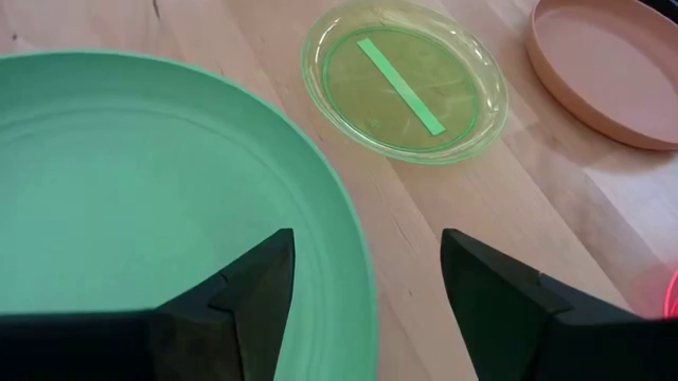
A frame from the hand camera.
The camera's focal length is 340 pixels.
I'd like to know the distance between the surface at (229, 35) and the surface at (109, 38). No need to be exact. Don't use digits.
Eight centimetres.

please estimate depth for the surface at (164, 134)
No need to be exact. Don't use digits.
Nineteen centimetres.

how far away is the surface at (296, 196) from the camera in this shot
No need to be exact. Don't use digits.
Nineteen centimetres.

